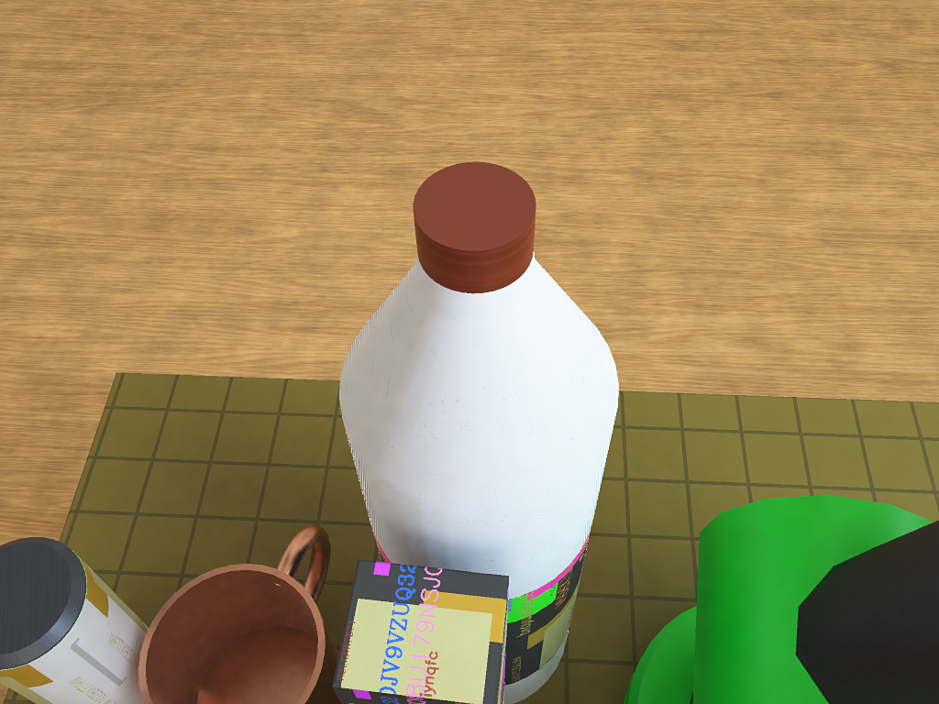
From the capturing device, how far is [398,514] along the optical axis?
0.913 feet

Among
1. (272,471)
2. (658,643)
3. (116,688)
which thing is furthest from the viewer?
(272,471)

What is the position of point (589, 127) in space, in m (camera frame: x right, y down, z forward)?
(0.236, -0.443, 1.759)

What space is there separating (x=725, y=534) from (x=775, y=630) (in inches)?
1.82

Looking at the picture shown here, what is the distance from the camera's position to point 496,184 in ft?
0.724

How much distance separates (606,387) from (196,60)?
6.117ft

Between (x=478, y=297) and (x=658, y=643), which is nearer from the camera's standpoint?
(x=478, y=297)

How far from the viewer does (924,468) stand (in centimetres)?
51.7

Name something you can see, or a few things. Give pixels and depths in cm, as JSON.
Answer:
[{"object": "bottle", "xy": [484, 412], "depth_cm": 24.1}]

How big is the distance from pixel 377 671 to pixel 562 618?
152mm

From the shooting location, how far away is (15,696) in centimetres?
45.4

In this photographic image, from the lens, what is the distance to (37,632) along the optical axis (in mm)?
337

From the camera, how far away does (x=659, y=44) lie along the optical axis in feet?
6.254

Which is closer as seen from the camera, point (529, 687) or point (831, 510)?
point (831, 510)

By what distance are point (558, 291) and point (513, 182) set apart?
0.044 m

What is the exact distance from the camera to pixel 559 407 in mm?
250

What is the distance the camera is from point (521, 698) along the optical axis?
0.445 meters

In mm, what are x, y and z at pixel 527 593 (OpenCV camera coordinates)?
(21, 87, 321)
